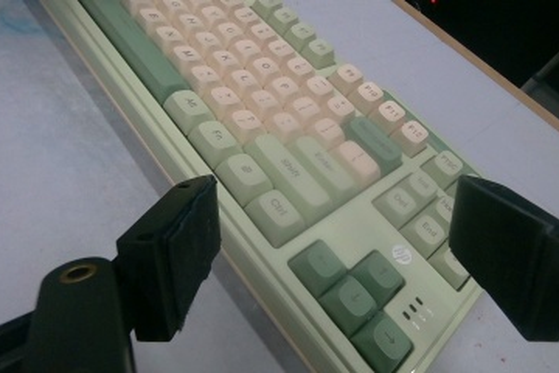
If the green space bar were knocked straight sideways toward the farther of the photo's left and right edges, which edge would it head for, left or right?
right
If a level laser beam moves upward across the image from its bottom, which of the Ctrl key near 274,213 or the green space bar does it cross first?
the Ctrl key
Would a person facing the camera see the Ctrl key near 274,213 to the right of the green space bar?
no
